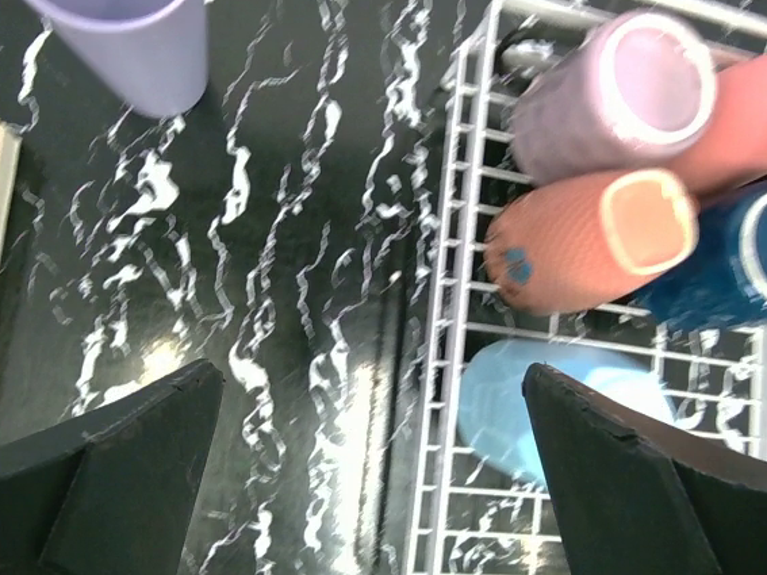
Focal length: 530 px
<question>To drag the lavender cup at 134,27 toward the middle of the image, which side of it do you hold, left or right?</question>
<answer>right</answer>
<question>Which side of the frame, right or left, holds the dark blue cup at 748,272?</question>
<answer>right</answer>
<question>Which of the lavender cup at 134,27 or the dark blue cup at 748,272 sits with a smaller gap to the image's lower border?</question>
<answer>the dark blue cup</answer>
